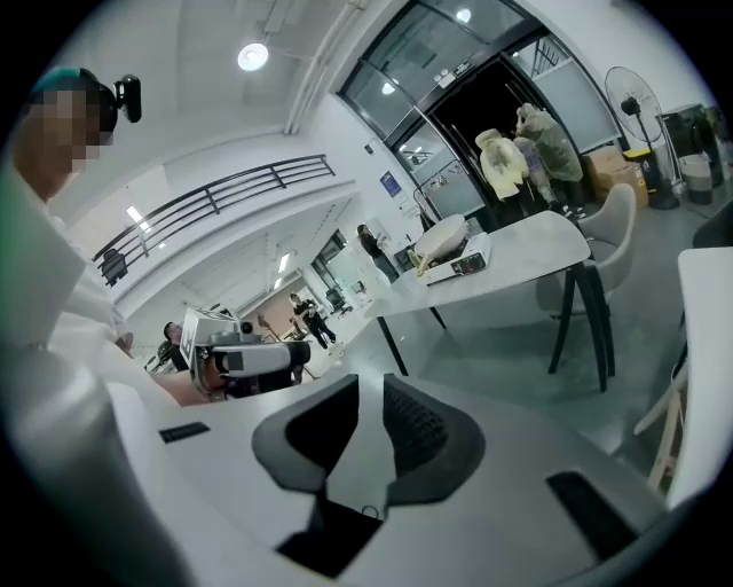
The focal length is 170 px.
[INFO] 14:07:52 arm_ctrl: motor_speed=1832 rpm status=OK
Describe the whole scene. A wide fisheye view shows a bright, high-ceilinged indoor space with pale tables, chairs and a railed upper level. A person in white with headgear is close by on the left, while other people stand in the background and near a dark doorway. Black gripper jaws fill the bottom centre of the view.
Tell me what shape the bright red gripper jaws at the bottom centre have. The jaws are black, not red.
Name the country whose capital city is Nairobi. Nairobi is the capital of Kenya.
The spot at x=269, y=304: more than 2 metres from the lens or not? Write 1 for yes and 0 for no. 1
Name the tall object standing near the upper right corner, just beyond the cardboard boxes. It is a standing fan.
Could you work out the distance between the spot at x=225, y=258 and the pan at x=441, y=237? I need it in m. 3.55 metres
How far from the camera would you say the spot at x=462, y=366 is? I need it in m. 1.19 metres
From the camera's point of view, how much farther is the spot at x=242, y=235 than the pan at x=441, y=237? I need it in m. 1.46 metres
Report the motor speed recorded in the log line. The recorded motor speed is 1832 rpm.
